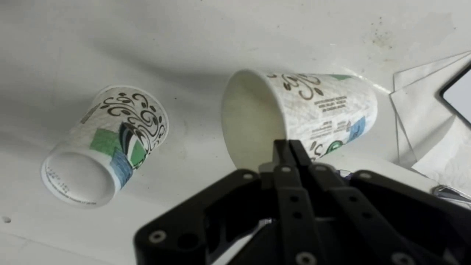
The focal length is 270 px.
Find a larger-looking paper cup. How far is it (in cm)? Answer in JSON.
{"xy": [90, 164], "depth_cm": 21.4}
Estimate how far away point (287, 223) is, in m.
0.084
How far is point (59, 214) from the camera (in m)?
0.392
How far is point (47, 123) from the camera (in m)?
0.321
